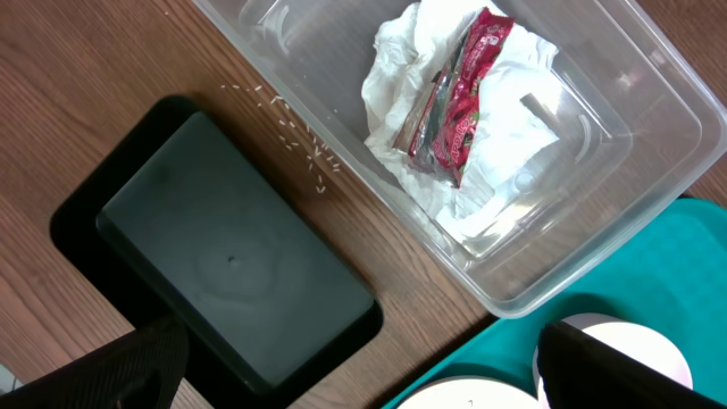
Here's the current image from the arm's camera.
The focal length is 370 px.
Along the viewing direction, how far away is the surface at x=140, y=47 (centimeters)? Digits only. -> 34.0
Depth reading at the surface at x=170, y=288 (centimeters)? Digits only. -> 37.0
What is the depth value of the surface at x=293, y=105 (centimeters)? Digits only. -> 26.7
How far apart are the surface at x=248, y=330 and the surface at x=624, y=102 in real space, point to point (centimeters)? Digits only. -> 39.5
